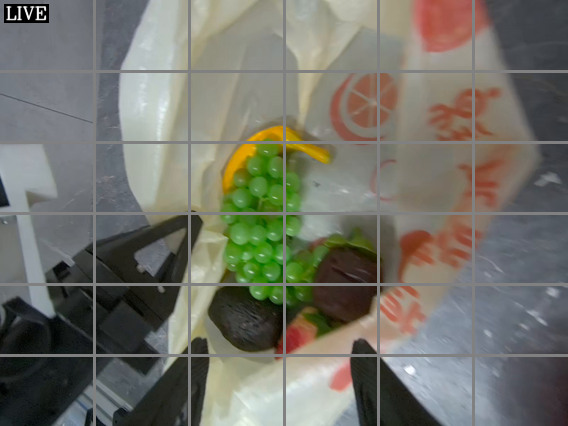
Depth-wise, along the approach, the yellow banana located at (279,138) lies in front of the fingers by 174 millimetres.
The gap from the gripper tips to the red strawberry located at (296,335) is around 114 millimetres.
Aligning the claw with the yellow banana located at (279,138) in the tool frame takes 1 millimetre to the right and 44 millimetres up.
